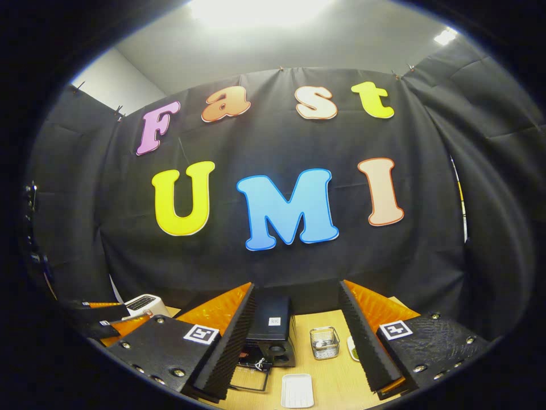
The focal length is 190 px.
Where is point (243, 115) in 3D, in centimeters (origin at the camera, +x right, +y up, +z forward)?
(-14.0, 44.3, 70.4)

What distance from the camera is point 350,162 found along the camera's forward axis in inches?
25.40

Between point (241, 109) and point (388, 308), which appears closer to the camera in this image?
point (388, 308)

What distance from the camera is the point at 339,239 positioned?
62.2cm

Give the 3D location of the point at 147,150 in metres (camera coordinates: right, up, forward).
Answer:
(-0.613, 0.294, 0.681)

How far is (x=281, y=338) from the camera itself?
296mm

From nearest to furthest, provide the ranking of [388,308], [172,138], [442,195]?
[388,308]
[442,195]
[172,138]

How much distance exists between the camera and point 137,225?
2.066 feet

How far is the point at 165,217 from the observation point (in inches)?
26.13

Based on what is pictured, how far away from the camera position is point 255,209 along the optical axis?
25.99 inches

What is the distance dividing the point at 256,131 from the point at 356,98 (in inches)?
20.79

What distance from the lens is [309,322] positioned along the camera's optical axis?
0.54 meters

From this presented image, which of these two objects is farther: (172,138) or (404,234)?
(172,138)

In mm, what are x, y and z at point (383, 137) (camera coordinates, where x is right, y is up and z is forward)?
(473, 341, 637)

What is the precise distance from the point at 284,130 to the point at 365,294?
71.5cm

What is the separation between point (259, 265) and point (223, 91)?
925 millimetres

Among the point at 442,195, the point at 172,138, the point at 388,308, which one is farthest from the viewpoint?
the point at 172,138

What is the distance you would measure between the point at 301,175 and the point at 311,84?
22.47 inches

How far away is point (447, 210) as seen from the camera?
1.692ft

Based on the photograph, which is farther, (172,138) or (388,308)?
(172,138)

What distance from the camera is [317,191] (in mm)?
646

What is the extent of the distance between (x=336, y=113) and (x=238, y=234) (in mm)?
716

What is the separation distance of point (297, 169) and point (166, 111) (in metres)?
0.79
